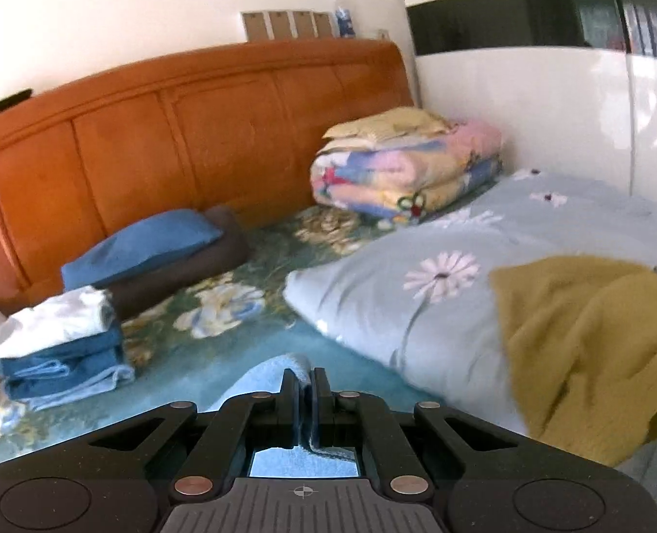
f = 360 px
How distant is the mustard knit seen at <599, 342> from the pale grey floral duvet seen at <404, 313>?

Just about 27.3 centimeters.

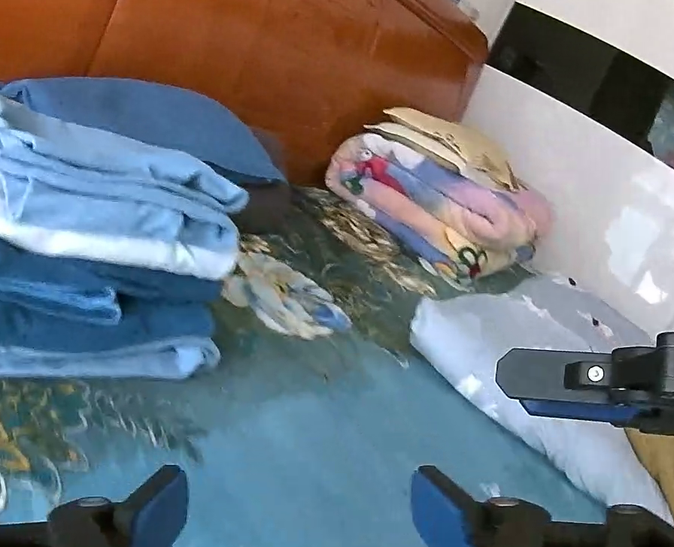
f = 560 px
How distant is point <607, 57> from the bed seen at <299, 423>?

Just about 181.5 centimeters.

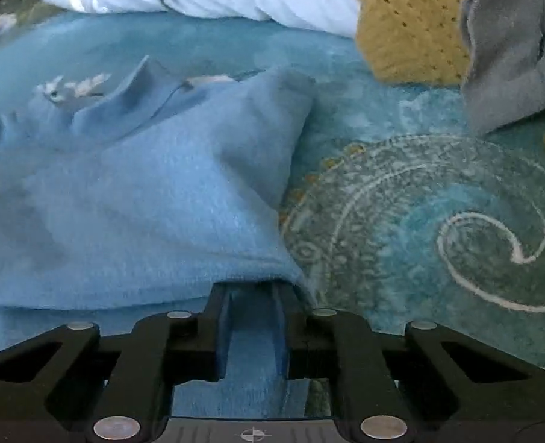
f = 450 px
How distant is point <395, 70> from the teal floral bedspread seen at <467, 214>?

Just about 11.1 centimeters.

